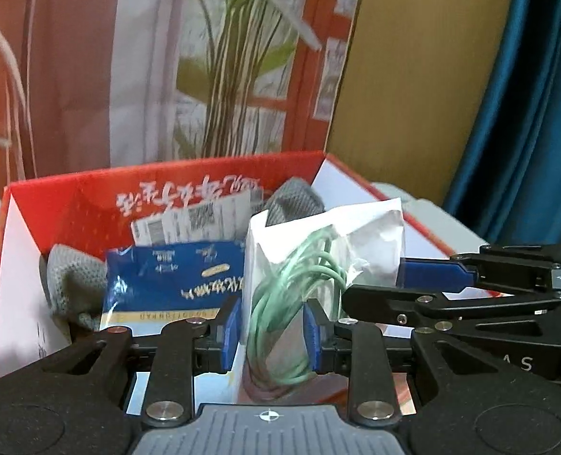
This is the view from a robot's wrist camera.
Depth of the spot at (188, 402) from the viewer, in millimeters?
61 millimeters from the camera.
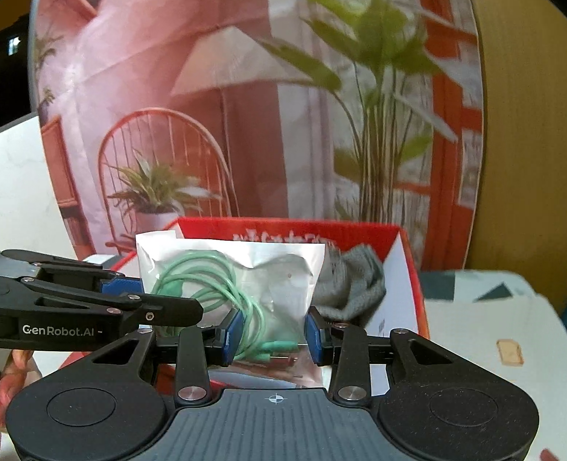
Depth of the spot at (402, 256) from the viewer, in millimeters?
255 millimeters from the camera.
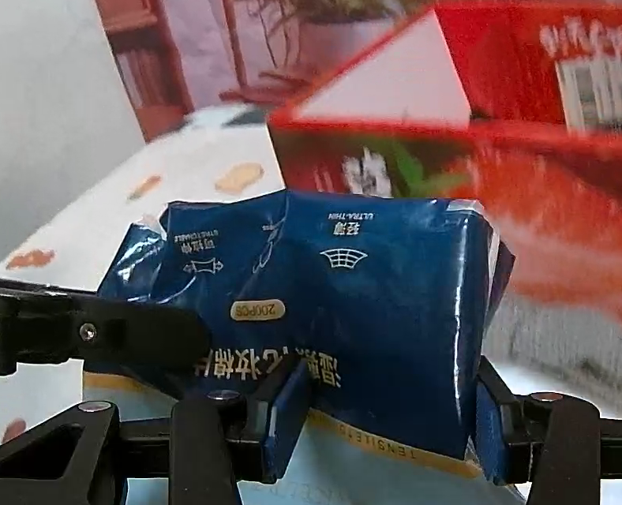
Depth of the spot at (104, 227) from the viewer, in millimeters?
559 millimeters from the camera.
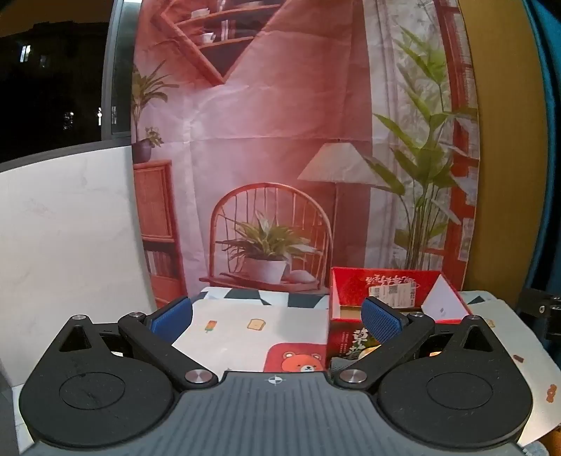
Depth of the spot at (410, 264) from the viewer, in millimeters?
803 millimeters from the camera.
